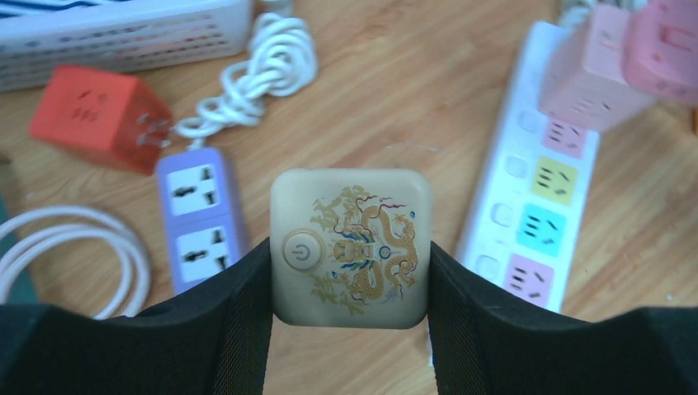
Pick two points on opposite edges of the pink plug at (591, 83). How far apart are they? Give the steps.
Actual span: about 8.0 cm
Opposite edges: (575, 30), (605, 130)
Span in pixels = sqrt((605 - 575)^2 + (130 - 30)^2) = 104 px
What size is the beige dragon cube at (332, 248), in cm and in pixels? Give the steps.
Actual span: about 5.5 cm
Opposite edges: (271, 248), (430, 248)
Span in pixels = 430 - 271 = 159 px
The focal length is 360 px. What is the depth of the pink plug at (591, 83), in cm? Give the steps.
Distance from the camera = focal length * actual span / span in pixels = 360 * 8.0 / 104 = 27.7 cm
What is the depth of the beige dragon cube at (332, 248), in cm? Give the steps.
Distance from the camera = focal length * actual span / span in pixels = 360 * 5.5 / 159 = 12.5 cm
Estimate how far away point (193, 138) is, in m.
0.304
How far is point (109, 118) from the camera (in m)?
0.244
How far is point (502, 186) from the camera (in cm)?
27.4
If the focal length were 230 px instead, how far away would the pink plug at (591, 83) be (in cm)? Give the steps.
Distance from the camera = focal length * actual span / span in pixels = 230 * 8.0 / 104 = 17.7 cm
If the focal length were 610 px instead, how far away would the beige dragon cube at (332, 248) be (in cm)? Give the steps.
Distance from the camera = focal length * actual span / span in pixels = 610 * 5.5 / 159 = 21.1 cm
